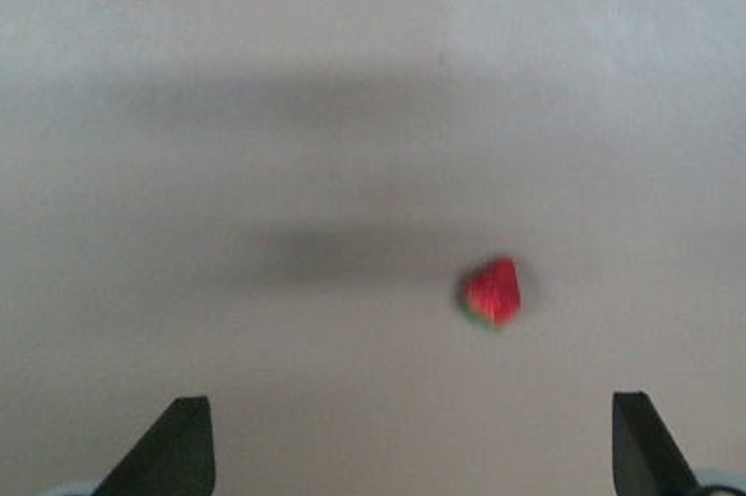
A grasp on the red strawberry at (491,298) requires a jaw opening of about 3 centimetres.
